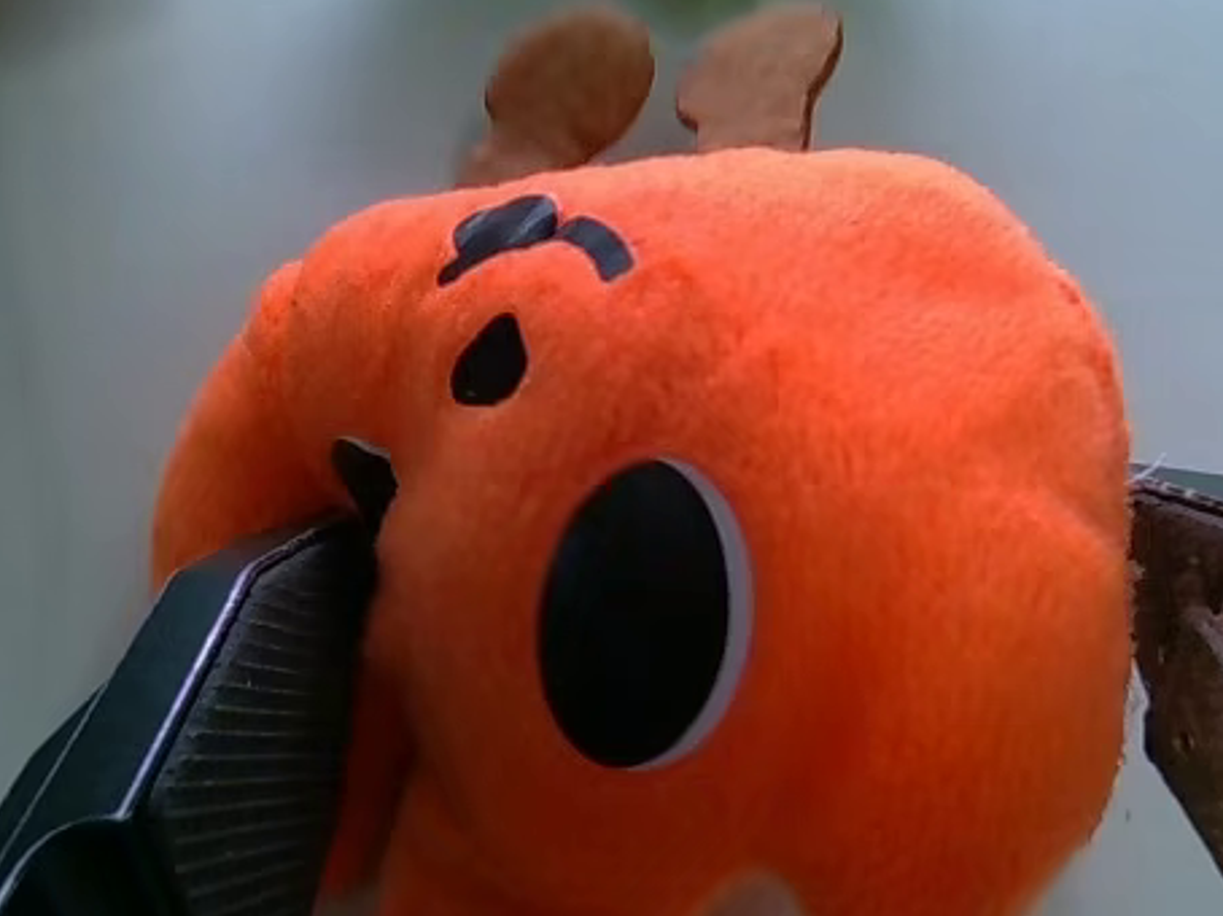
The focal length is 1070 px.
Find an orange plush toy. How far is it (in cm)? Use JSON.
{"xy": [728, 448], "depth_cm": 7.4}
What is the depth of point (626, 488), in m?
0.07
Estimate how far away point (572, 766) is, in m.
0.08
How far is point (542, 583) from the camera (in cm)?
7.6
